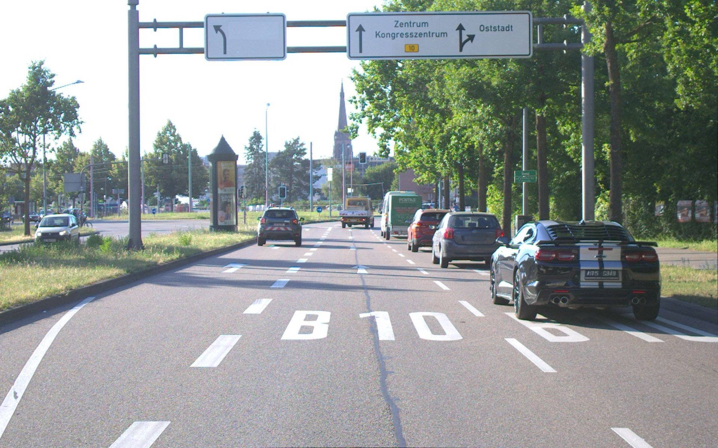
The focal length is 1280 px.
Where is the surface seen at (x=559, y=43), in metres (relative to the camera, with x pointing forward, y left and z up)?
(37.25, -5.90, 5.08)

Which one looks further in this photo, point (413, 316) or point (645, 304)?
point (413, 316)

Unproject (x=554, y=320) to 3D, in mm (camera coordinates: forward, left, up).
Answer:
(17050, -2627, -1343)

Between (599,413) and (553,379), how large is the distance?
5.84 ft

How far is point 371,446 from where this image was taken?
318 inches

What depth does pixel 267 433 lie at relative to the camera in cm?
856

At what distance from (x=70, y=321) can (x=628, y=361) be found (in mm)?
7240

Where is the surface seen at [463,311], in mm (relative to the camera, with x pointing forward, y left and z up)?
(18421, -1532, -1320)

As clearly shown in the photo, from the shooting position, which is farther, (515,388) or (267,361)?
(267,361)

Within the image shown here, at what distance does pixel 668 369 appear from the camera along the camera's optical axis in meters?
12.2

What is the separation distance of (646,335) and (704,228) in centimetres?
3594

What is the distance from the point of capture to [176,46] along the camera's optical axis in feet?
114

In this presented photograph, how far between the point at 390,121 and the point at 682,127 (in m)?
15.3

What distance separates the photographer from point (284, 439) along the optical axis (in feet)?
27.2

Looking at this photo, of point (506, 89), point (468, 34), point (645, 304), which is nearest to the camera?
point (645, 304)

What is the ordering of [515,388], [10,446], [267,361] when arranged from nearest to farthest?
[10,446], [515,388], [267,361]

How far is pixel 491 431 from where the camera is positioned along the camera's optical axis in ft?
28.4

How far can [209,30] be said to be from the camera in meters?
34.5

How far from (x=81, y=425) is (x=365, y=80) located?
50.5 m

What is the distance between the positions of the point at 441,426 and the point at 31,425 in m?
2.79

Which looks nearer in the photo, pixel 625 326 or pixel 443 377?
pixel 443 377

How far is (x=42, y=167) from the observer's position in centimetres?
7983

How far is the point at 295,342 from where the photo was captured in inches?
552
